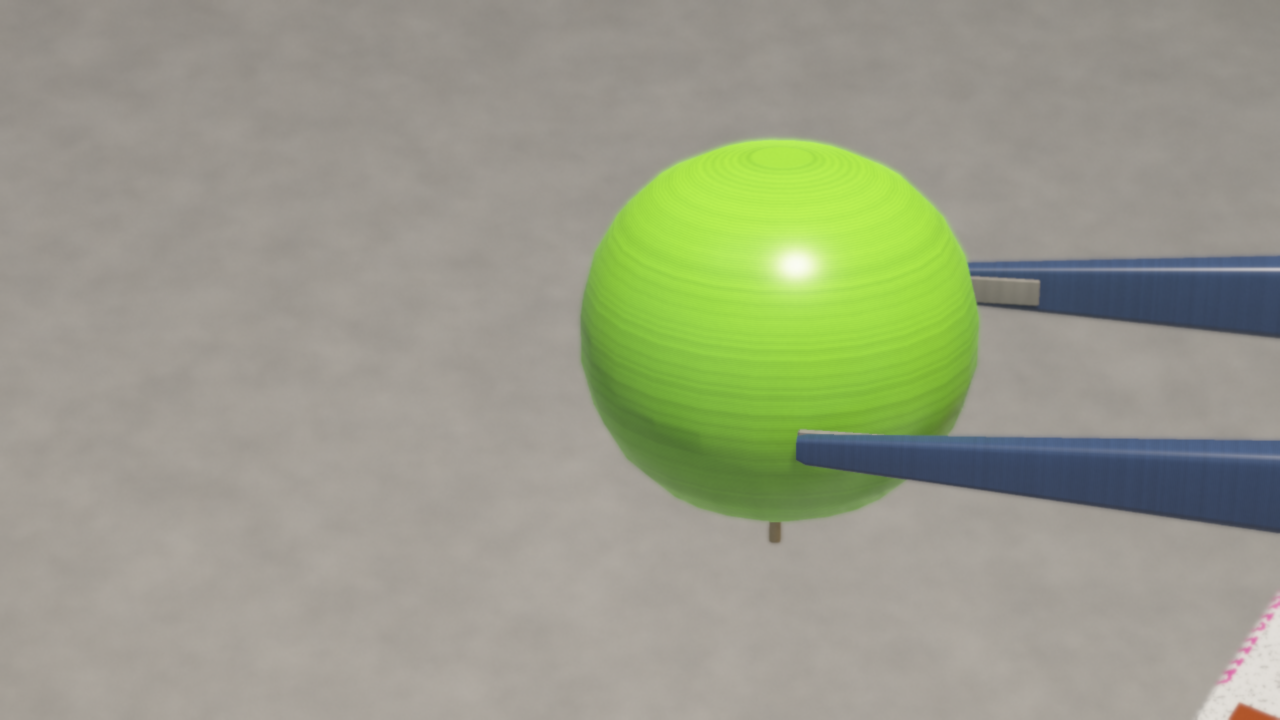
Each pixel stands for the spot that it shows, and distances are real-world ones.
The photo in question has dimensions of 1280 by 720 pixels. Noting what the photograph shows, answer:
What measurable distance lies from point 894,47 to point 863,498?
8.083ft

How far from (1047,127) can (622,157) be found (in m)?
0.44

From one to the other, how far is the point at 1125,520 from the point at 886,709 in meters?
0.32

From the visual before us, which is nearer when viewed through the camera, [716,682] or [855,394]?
[855,394]

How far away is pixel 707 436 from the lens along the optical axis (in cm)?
49.6

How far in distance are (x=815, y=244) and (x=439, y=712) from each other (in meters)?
1.63

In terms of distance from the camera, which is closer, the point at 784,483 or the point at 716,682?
the point at 784,483

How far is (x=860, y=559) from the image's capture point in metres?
2.24

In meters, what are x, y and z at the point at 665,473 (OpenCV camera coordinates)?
(0.005, 0.021, 0.509)

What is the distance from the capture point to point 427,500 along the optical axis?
90.11 inches

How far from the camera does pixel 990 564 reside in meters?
2.24

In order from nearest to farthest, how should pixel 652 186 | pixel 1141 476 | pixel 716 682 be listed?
pixel 1141 476, pixel 652 186, pixel 716 682

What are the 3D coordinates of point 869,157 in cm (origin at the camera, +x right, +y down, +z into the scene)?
(22.9, -20.2, 275.4)

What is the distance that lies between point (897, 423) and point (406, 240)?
6.982 feet

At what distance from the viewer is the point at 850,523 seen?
228.2 cm

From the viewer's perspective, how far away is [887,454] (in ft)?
1.59

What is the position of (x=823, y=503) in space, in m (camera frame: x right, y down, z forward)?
(0.034, 0.026, 0.506)

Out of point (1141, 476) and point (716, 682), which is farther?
point (716, 682)

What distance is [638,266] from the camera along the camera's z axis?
1.643ft

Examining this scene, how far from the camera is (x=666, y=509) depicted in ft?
7.51

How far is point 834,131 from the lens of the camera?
279.2cm

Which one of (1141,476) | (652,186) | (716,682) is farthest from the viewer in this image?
(716,682)

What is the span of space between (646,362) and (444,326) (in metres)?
2.00
